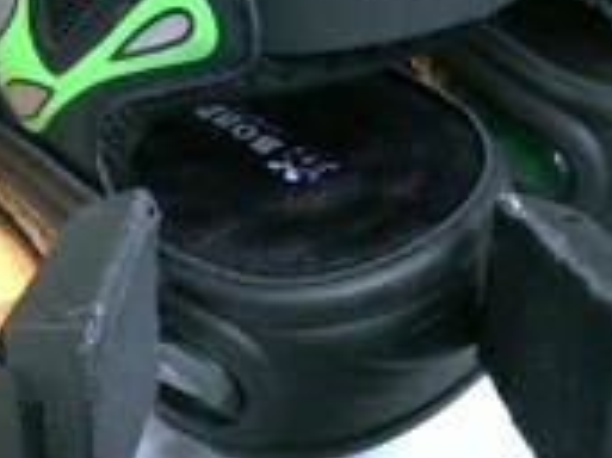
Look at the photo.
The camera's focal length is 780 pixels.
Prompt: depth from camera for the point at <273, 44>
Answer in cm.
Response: I'd estimate 9.8 centimeters.

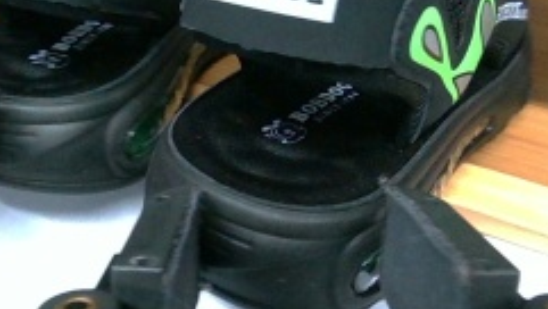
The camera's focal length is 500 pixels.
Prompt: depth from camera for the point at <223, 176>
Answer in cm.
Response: I'd estimate 9.5 centimeters.

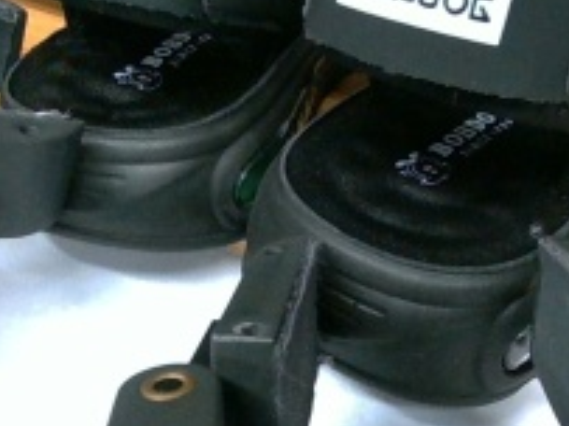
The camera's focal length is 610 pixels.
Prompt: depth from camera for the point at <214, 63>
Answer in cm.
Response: I'd estimate 15.6 centimeters.

